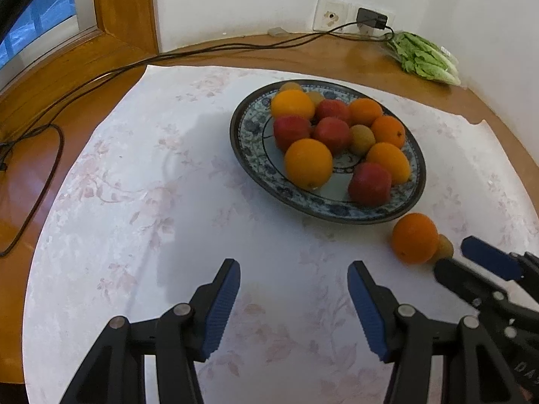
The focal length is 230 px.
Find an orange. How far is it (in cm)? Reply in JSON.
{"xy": [309, 163], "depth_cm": 14.9}
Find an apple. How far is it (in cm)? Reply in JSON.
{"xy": [370, 186], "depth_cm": 14.9}
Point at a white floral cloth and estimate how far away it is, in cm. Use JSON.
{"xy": [157, 199], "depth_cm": 15.0}
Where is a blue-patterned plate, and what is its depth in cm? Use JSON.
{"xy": [252, 139], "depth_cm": 18.2}
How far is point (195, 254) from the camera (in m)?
0.135
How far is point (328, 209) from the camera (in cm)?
15.7
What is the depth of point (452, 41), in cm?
44.8
